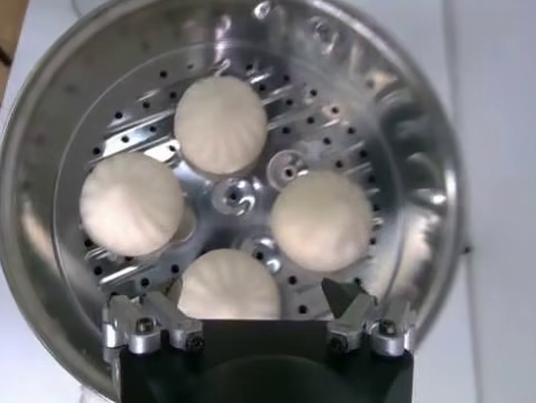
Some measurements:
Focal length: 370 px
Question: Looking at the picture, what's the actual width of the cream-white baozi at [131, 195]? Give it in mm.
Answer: approx. 72 millimetres

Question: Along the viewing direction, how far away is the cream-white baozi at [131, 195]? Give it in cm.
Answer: approx. 25.3 centimetres

